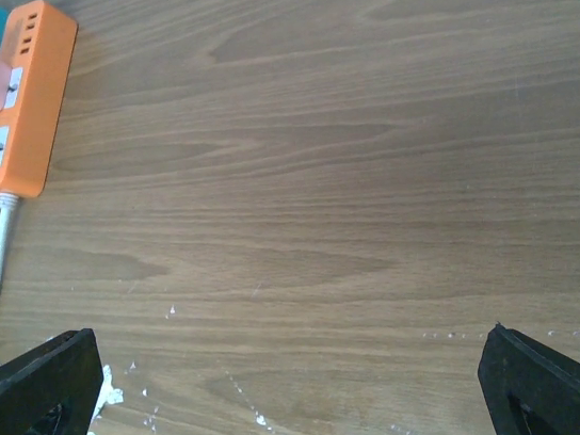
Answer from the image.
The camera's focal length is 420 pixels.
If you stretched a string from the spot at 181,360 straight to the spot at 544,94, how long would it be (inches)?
9.1 inches.
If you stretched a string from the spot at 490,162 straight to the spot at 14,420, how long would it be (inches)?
7.7 inches.
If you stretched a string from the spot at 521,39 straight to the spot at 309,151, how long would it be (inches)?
4.6 inches.
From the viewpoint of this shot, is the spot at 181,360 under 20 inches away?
Yes.
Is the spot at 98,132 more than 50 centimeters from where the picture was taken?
No.
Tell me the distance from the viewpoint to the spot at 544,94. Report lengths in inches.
7.4 inches.
